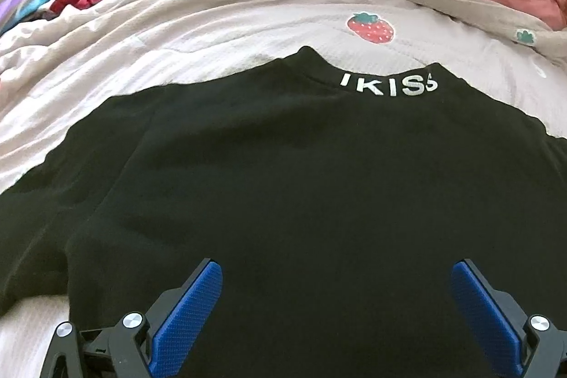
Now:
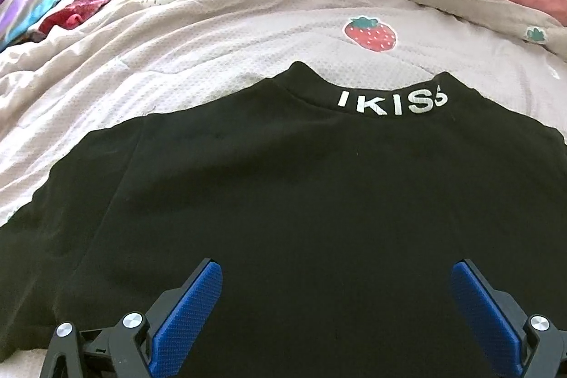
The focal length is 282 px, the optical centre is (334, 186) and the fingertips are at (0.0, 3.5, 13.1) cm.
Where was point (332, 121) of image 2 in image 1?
[335, 97]
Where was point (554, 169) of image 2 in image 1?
[533, 152]
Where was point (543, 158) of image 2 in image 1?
[523, 141]
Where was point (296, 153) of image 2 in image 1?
[303, 121]
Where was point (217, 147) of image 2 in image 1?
[232, 113]
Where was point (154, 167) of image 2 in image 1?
[174, 127]
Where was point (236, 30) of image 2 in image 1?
[248, 17]
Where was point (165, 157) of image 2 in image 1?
[184, 120]
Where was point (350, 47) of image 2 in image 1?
[352, 38]
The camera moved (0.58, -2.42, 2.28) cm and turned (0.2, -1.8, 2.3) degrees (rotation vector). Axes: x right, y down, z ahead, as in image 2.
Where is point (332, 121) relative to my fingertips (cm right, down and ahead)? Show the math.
In image 1: (335, 97)
Lens distortion: too large to triangulate
Estimated depth ~ 18.9 cm
Right of the camera = (x - centre x) * depth / focal length = (332 - 334) * 18.9 / 282 = -0.1 cm
Down from the camera = (y - centre y) * depth / focal length = (121 - 186) * 18.9 / 282 = -4.4 cm
From the fingertips = (right, down, depth) - fingertips = (-0.1, -4.4, 18.9) - (0.0, 3.5, 13.1) = (-0.1, -7.9, 5.8) cm
Would closing now pinch that exact spot? no
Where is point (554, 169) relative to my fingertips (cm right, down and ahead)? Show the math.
In image 1: (533, 152)
Lens distortion: too large to triangulate
Estimated depth ~ 17.7 cm
Right of the camera ~ 17.9 cm
Down from the camera ~ -1.3 cm
From the fingertips = (right, down, depth) - fingertips = (17.9, -1.3, 17.7) - (0.0, 3.5, 13.1) = (17.9, -4.8, 4.6) cm
Would closing now pinch that exact spot? no
